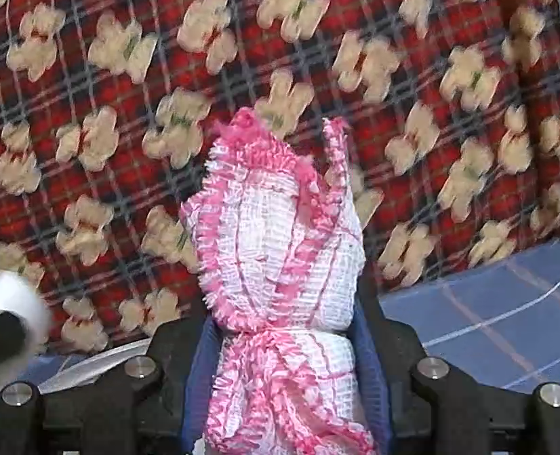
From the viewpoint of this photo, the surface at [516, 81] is 16.7 inches away.
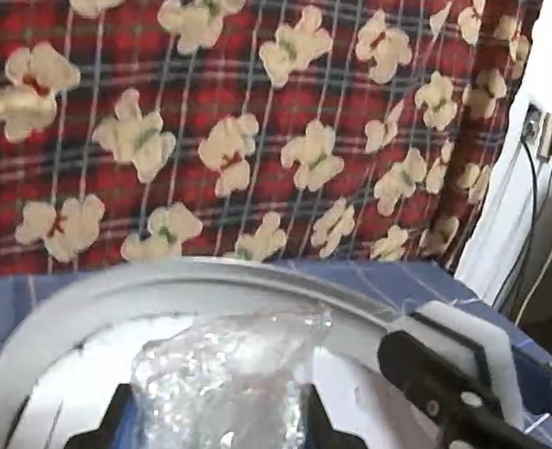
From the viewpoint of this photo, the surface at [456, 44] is 20.3 inches away.
